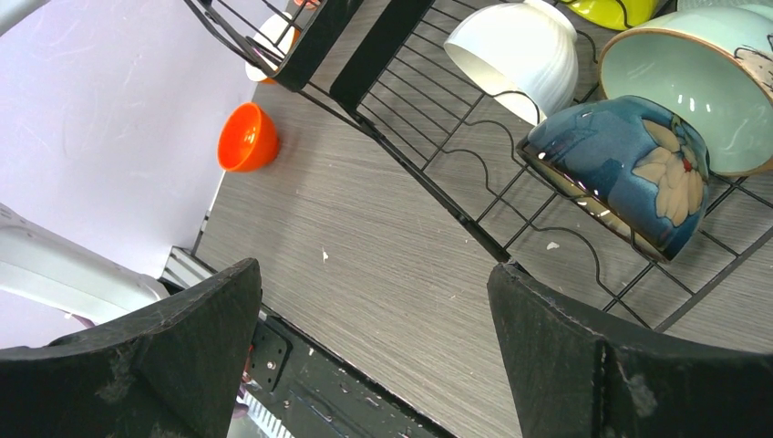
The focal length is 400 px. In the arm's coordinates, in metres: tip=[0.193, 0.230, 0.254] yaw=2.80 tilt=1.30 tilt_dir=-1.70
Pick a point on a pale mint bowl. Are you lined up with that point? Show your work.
Pale mint bowl: at (691, 59)
Going straight down, the gripper lands at: (553, 324)
Offset right in the image ≈ 0.128 m
Offset up in the image ≈ 0.145 m
Image right, in the arm's axes = (cos(yaw), sin(yaw)) = (cos(2.80), sin(2.80)) = (-0.942, 0.335)
Image up, in the arm's axes = (-sin(yaw), cos(yaw)) = (-0.335, -0.942)
Move = offset right × image right + offset up × image up = 0.128 × (-0.942, 0.335) + 0.145 × (-0.335, -0.942) = (-0.169, -0.094) m
New position = tip + move = (0.193, 0.230) + (-0.169, -0.094) = (0.024, 0.136) m
Distance to move = √((-0.169)² + (-0.094)²) = 0.193 m
Lined up (within 0.02 m)? 0.193 ≥ 0.02, so no
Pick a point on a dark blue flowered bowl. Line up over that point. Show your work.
Dark blue flowered bowl: at (615, 151)
Going straight down, the gripper lands at: (553, 324)
Offset right in the image ≈ 0.079 m
Offset up in the image ≈ 0.077 m
Image right, in the arm's axes = (cos(yaw), sin(yaw)) = (cos(2.80), sin(2.80)) = (-0.942, 0.335)
Image up, in the arm's axes = (-sin(yaw), cos(yaw)) = (-0.335, -0.942)
Move = offset right × image right + offset up × image up = 0.079 × (-0.942, 0.335) + 0.077 × (-0.335, -0.942) = (-0.100, -0.046) m
New position = tip + move = (0.193, 0.230) + (-0.100, -0.046) = (0.093, 0.184) m
Distance to move = √((-0.100)² + (-0.046)²) = 0.110 m
Lined up before moving (within 0.02 m)? 0.110 ≥ 0.02, so no
